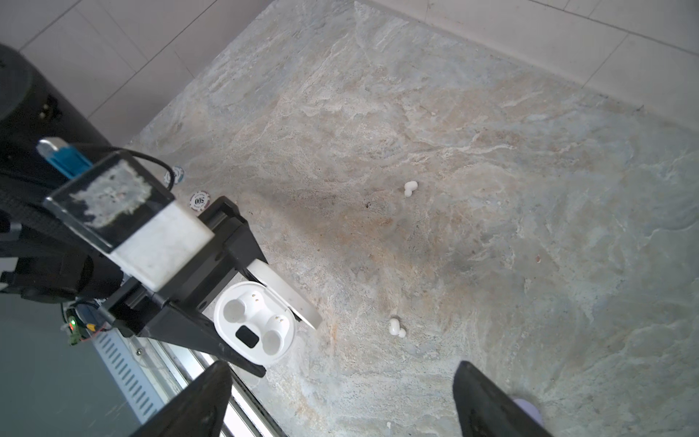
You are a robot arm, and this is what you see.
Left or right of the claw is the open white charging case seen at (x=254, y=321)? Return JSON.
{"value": "left"}

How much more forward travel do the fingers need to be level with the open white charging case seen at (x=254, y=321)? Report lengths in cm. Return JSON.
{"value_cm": 6.2}

